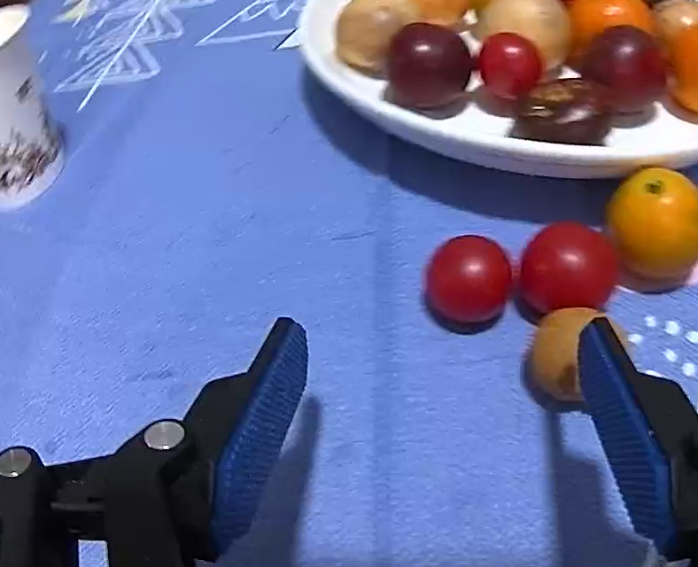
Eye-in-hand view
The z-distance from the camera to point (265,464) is 9.5 centimetres.
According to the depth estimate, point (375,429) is 15.4 centimetres from the camera.
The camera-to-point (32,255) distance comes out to 21.7 centimetres.
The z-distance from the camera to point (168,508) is 6.9 centimetres.
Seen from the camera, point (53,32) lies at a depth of 38.6 centimetres.
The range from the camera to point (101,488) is 7.9 centimetres.
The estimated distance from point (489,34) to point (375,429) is 17.9 centimetres.
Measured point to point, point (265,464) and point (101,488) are 3.0 centimetres apart.
